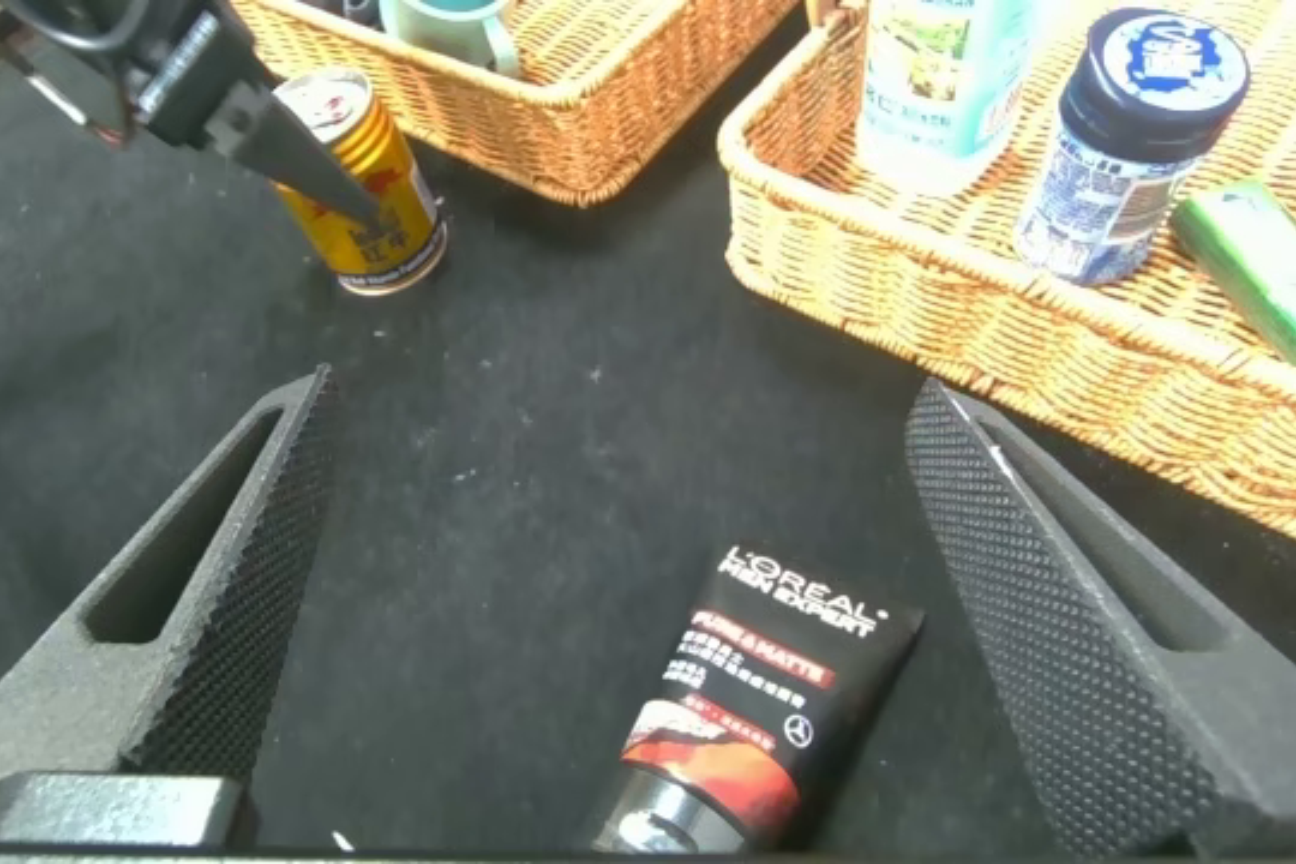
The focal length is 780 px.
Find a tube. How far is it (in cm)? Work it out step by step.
Location: (781, 668)
Edge pixels: (662, 681), (820, 762)
Apparent span = √((820 − 662)² + (762 − 681)²) = 178 px
Real span ≈ 5.2 cm
Distance = focal length × real span ÷ apparent span = 780 × 5.2 ÷ 178 = 22.8 cm
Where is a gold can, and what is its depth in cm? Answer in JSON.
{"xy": [382, 255], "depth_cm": 38.8}
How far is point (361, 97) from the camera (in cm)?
34.6
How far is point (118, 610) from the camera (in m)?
0.081
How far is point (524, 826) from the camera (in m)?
0.263
